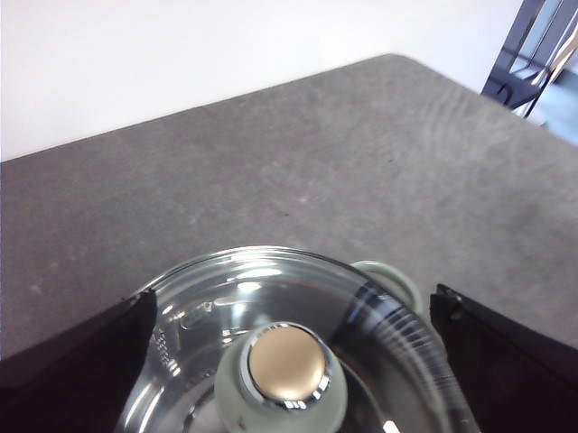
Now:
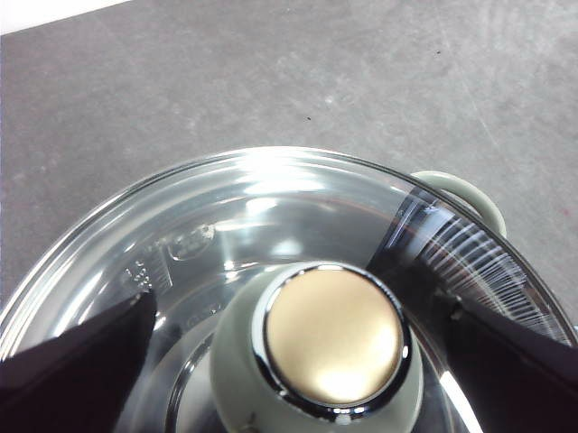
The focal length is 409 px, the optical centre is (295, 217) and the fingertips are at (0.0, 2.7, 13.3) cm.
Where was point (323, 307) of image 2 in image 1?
[280, 348]
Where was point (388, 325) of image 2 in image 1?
[318, 356]
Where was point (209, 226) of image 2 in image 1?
[210, 303]
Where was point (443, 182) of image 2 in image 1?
[377, 268]
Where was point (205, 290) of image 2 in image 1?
[204, 352]
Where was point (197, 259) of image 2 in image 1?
[200, 327]
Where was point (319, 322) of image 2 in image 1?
[278, 357]
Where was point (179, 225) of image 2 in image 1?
[188, 303]
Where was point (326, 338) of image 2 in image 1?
[283, 365]
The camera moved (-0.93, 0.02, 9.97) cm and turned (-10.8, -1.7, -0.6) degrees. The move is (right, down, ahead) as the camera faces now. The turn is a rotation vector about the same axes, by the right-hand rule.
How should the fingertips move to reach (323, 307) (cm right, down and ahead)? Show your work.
In image 1: (280, 348)
Lens distortion: small
Without the rotation = (280, 348) rotated by (10.8, 1.7, 0.6) degrees = (292, 267)
Disparity in y = 267 - 307 = -40 px
Pixels from centre = 267 - 217 = 50 px
Depth = (focal length × move down - pixels from centre × move ahead) / disparity = (409 × 0.02 - 50 × 9.97) / (-40) = (8.18 - 498.5) / (-40) = -490.32 / (-40) = 12.3 cm
Right of the camera = (x - centre x) × depth / focal length = (323 - 295) × 12.3 / 409 = 0.8 cm
Down from the camera = (y - centre y) × depth / focal length = (307 - 217) × 12.3 / 409 = 2.7 cm
From the fingertips = (right, down, depth) - fingertips = (0.8, 2.7, 12.3) - (0.0, 2.7, 13.3) = (0.8, 0.0, -1.0) cm
Would closing now pinch that exact spot? yes
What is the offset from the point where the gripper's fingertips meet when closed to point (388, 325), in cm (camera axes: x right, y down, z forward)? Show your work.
In image 1: (318, 356)
Lens distortion: small
Without the rotation = (318, 356) rotated by (10.8, 1.7, 0.6) degrees = (328, 275)
Disparity in x = 328 - 388 = -60 px
Pixels from centre = 328 - 295 = 33 px
Depth = (focal length × move right - pixels from centre × move ahead) / disparity = (409 × (-0.93) - 33 × 9.97) / (-60) = (-380.37 - 329.01) / (-60) = -709.38 / (-60) = 11.8 cm
Right of the camera = (x - centre x) × depth / focal length = (388 - 295) × 11.8 / 409 = 2.7 cm
Down from the camera = (y - centre y) × depth / focal length = (325 - 217) × 11.8 / 409 = 3.1 cm
From the fingertips = (right, down, depth) - fingertips = (2.7, 3.1, 11.8) - (0.0, 2.7, 13.3) = (2.7, 0.4, -1.5) cm
Would closing now pinch that exact spot? maybe
